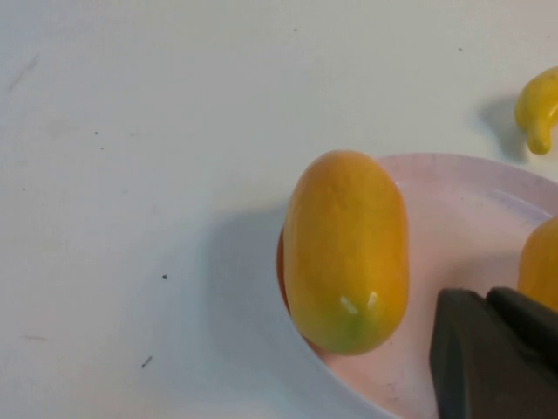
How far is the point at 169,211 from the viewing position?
319 millimetres

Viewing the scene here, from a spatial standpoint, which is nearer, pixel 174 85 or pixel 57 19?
pixel 174 85

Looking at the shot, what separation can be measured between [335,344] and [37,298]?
162 millimetres

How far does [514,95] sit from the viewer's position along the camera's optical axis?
41.5cm

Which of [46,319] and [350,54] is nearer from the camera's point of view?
[46,319]

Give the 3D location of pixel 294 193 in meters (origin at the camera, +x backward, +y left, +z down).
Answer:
(-0.242, -0.009, -0.011)

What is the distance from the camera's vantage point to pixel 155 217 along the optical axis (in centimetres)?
31.5

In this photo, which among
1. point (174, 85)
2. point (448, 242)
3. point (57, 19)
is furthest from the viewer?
point (57, 19)

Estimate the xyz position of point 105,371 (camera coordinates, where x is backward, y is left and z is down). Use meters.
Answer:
(-0.240, 0.077, 0.070)

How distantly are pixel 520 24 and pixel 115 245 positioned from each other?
1.452 ft

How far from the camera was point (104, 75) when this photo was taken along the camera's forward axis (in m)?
0.439

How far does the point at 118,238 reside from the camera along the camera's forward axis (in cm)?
30.2

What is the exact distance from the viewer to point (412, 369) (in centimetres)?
23.7

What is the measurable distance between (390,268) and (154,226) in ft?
0.530

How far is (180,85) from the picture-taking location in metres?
0.431

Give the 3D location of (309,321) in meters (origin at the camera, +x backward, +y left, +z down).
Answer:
(-0.200, -0.013, 0.040)

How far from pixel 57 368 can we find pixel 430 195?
0.224 metres

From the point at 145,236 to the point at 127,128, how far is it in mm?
114

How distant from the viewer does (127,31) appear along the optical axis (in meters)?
0.499

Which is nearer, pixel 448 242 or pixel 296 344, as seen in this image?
pixel 296 344

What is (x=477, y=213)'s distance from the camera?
0.310 meters

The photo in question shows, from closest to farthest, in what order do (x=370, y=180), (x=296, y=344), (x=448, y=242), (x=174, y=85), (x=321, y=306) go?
(x=321, y=306) → (x=370, y=180) → (x=296, y=344) → (x=448, y=242) → (x=174, y=85)

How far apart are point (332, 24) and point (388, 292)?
15.54 inches
